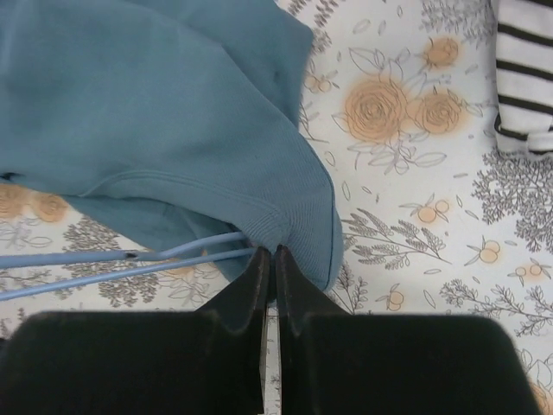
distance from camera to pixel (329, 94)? roughly 23.1cm
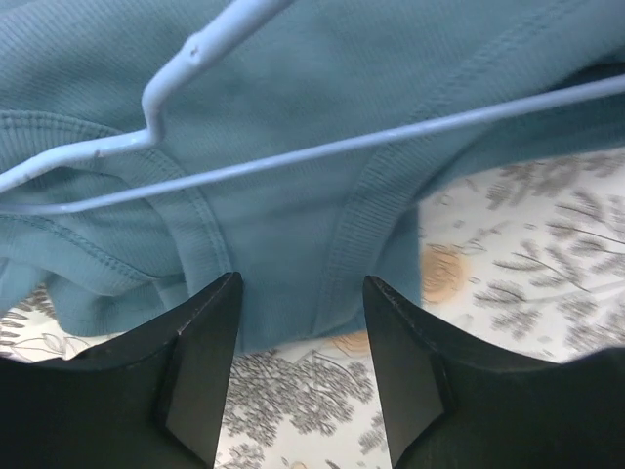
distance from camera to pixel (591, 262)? roughly 19.0cm
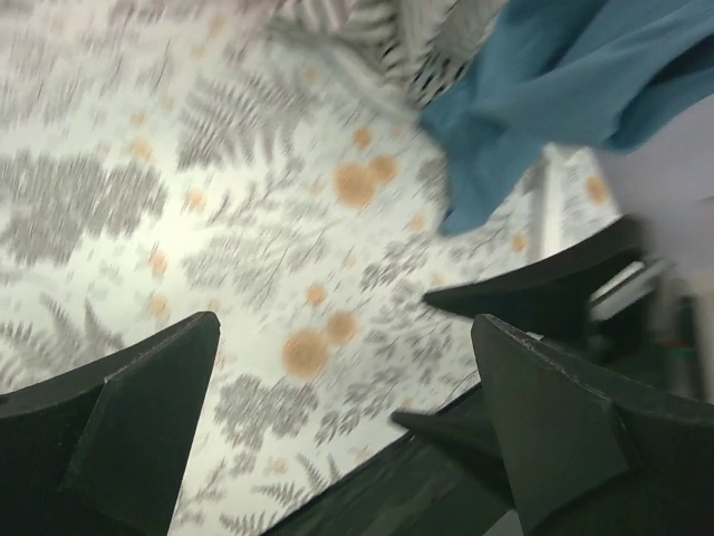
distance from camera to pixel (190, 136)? roughly 37.9cm
